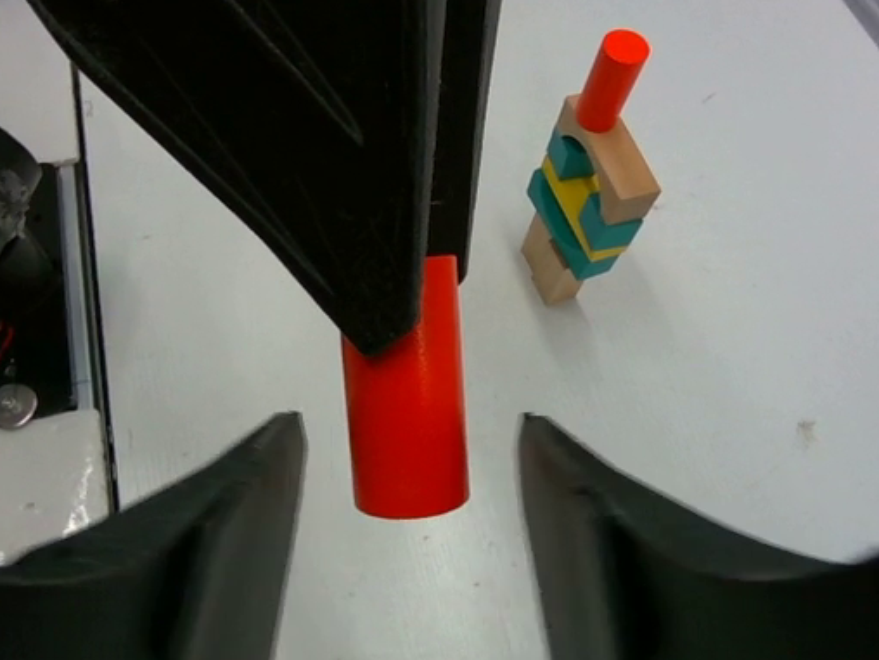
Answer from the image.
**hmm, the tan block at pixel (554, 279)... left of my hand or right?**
right

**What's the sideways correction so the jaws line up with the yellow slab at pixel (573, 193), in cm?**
9.8 centimeters to the right

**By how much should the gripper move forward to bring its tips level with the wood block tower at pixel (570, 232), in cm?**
about 24.5 centimeters

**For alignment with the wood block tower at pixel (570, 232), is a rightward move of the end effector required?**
yes

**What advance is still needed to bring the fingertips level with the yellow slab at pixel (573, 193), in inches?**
about 10.0 inches

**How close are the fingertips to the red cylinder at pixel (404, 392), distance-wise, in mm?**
about 23 millimeters

